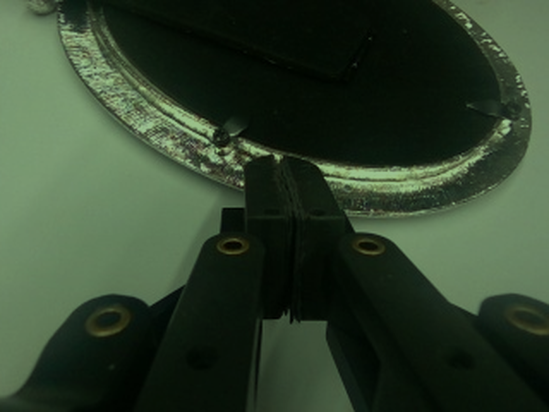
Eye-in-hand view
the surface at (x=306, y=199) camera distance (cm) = 8.8
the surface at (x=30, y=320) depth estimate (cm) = 10.8
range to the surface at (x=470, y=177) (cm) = 16.0
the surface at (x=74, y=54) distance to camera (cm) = 15.6
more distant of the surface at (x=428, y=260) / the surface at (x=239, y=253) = surface at (x=428, y=260)
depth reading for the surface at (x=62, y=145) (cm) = 13.9
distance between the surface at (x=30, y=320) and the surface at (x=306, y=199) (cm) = 9.1
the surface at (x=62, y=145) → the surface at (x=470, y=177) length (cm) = 16.5
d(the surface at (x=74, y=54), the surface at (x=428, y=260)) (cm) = 17.0
